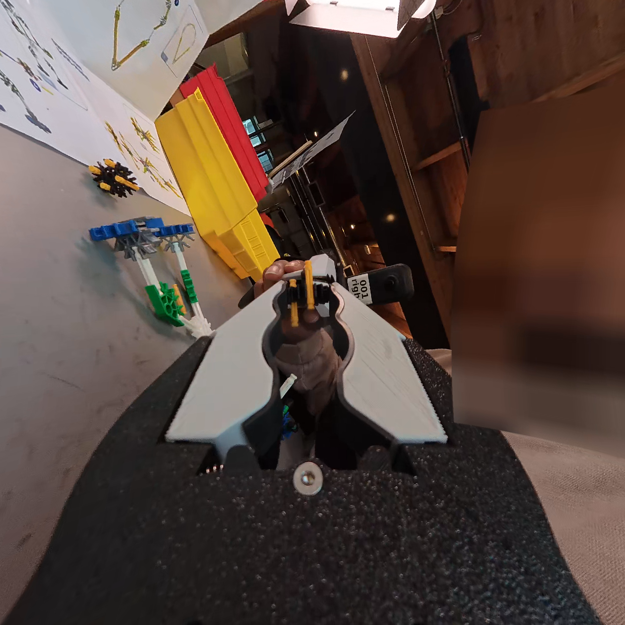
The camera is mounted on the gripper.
**Question:** What is the true 3D distance from the spot at (205, 398) to the spot at (157, 63)?
**Answer:** about 462 millimetres

**Question:** depth from camera for the spot at (322, 557)
**Answer:** about 42 millimetres

**Question:** What distance separates the spot at (205, 398) from the camera?
**Answer:** about 72 millimetres

**Question:** How far apart are the spot at (322, 557) and the spot at (61, 321) in real space, point to point?
**Answer:** about 128 millimetres

